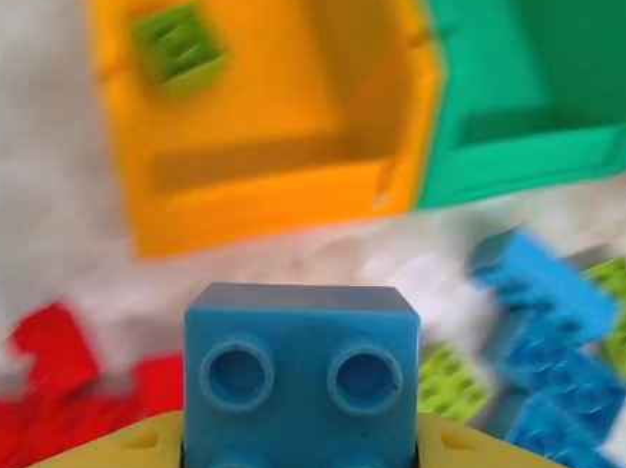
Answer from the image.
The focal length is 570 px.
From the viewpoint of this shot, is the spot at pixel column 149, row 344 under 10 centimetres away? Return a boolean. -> false
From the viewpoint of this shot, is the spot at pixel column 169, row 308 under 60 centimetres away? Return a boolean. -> true
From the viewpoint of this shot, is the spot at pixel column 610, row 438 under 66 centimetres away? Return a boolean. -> true
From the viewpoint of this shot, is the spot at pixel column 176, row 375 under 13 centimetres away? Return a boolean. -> false
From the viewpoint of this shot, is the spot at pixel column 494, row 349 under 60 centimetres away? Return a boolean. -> true
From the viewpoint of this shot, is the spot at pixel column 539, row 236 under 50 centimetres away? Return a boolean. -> true
